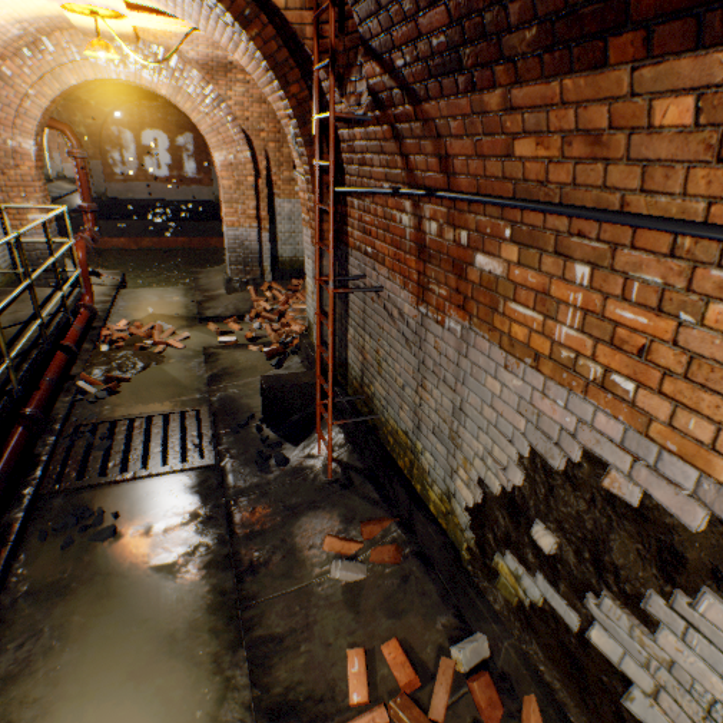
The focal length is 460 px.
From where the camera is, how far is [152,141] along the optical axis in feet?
72.3

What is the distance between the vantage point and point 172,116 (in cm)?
2191

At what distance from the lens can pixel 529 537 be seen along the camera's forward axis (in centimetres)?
237

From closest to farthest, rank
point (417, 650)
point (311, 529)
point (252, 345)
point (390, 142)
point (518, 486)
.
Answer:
point (518, 486), point (417, 650), point (390, 142), point (311, 529), point (252, 345)

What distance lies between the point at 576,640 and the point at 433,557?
1.32 m

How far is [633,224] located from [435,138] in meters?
1.48

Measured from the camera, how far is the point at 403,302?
141 inches

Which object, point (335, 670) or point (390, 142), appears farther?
point (390, 142)

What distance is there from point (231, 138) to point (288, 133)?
13.9 ft

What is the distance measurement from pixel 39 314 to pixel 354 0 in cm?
491

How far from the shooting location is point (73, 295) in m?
7.50

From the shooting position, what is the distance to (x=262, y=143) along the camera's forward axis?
9.87 meters

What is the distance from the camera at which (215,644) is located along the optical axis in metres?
3.23

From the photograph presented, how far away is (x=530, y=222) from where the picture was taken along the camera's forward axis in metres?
2.05

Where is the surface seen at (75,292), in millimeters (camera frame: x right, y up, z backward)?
(-4496, 1063, -7644)

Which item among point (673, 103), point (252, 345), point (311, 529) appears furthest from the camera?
point (252, 345)

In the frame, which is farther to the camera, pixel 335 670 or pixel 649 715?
pixel 335 670

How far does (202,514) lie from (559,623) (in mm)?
3373

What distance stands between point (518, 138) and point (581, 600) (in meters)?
2.11

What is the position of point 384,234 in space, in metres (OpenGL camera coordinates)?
(0.20, 1.02, -3.74)

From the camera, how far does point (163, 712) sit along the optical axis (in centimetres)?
283

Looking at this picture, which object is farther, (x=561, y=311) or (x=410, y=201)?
(x=410, y=201)

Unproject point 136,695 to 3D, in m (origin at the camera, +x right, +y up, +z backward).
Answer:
(-1.42, -2.13, -2.93)
